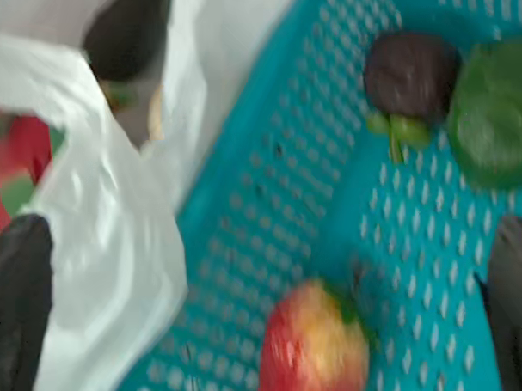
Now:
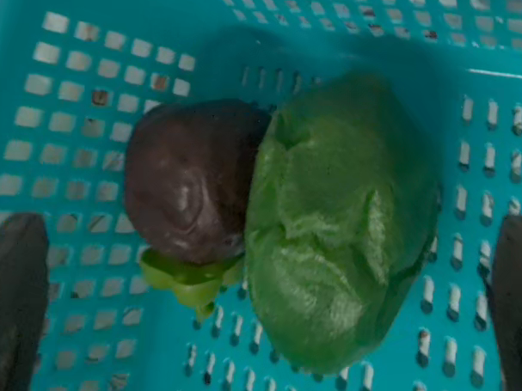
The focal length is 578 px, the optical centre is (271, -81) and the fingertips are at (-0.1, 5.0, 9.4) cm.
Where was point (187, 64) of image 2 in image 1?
[399, 19]
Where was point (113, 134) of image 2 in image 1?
[359, 38]
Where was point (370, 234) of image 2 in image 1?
out of view
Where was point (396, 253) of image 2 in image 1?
out of view
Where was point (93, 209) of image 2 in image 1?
[341, 74]
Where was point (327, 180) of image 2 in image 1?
[519, 68]
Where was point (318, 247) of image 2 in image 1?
[510, 100]
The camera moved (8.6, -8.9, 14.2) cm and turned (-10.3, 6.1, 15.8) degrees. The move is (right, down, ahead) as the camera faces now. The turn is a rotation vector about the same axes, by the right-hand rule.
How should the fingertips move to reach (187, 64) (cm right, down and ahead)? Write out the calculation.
In image 1: (399, 19)
Lens distortion: small
With the camera's turn undone = (399, 19) rotated by (10.3, -6.1, -15.8) degrees = (343, -115)
Parallax in y = -115 - 64 = -179 px
Pixels from centre = -115 - (-81) = -34 px
Depth = (focal length × move down - pixels from centre × move ahead) / parallax = (578 × (-8.9) - (-34) × 14.2) / (-179) = (-5144.2 - (-482.8)) / (-179) = -4661.4 / (-179) = 26.0 cm
Right of the camera ≈ -3.8 cm
Down from the camera ≈ 6.1 cm
From the fingertips = (right, down, depth) - fingertips = (-3.8, 6.1, 26.0) - (-0.1, 5.0, 9.4) = (-3.7, 1.1, 16.6) cm
Between the fingers? no
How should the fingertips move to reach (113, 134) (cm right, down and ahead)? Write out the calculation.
In image 1: (359, 38)
Lens distortion: small
With the camera's turn undone = (359, 38) rotated by (10.3, -6.1, -15.8) degrees = (311, -86)
Parallax in y = -86 - 134 = -220 px
Pixels from centre = -86 - (-81) = -5 px
Depth = (focal length × move down - pixels from centre × move ahead) / parallax = (578 × (-8.9) - (-5) × 14.2) / (-220) = (-5144.2 - (-71)) / (-220) = -5073.2 / (-220) = 23.1 cm
Right of the camera ≈ -6.3 cm
Down from the camera ≈ 8.0 cm
From the fingertips = (right, down, depth) - fingertips = (-6.3, 8.0, 23.1) - (-0.1, 5.0, 9.4) = (-6.2, 3.0, 13.7) cm
Between the fingers? no
